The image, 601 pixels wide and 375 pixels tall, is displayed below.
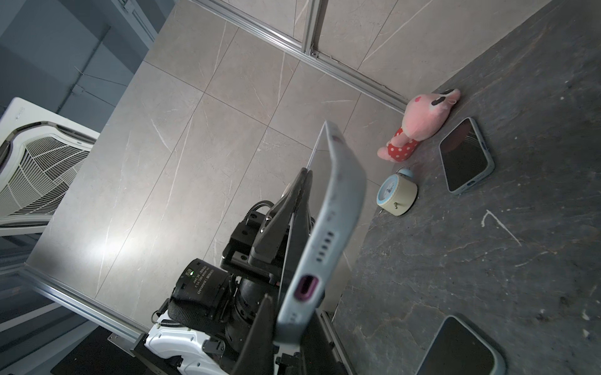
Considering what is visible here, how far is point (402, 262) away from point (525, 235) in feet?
0.678

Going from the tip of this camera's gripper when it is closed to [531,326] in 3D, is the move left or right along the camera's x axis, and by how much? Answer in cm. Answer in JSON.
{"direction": "right", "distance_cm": 24.2}

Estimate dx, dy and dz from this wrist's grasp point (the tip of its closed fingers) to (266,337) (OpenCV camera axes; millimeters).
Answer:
(-6, -5, -26)

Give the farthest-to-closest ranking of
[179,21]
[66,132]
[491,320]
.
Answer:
[66,132] > [179,21] > [491,320]

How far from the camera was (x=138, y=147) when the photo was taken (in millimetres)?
715

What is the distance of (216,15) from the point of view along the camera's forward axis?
0.771m

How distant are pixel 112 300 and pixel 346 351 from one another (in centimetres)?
71.0

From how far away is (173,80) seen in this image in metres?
0.743

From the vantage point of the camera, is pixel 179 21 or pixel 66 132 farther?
pixel 66 132

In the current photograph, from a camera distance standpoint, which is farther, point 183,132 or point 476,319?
point 183,132

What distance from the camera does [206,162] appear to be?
72.0 centimetres

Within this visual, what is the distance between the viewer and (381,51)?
24.80 inches

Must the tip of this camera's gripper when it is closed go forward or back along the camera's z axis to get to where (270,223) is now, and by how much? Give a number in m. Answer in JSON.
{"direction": "forward", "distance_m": 0.086}

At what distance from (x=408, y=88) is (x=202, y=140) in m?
0.718

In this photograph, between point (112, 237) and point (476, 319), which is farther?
point (112, 237)

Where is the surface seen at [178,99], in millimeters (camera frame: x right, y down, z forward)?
(-382, -291, 737)

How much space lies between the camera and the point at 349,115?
0.762m

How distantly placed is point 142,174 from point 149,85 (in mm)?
297

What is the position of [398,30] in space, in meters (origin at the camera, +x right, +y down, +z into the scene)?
(0.291, -0.390, 0.553)

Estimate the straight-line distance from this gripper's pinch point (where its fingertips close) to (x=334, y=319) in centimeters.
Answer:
59.1

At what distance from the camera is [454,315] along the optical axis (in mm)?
282

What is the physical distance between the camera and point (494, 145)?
1.112 ft

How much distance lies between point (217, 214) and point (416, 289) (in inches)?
22.72

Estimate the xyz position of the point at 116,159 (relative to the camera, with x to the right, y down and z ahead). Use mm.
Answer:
(-575, -90, 708)

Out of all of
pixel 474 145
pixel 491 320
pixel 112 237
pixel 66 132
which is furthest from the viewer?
pixel 66 132

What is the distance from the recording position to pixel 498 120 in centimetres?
35.3

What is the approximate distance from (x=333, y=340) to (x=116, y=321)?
641 mm
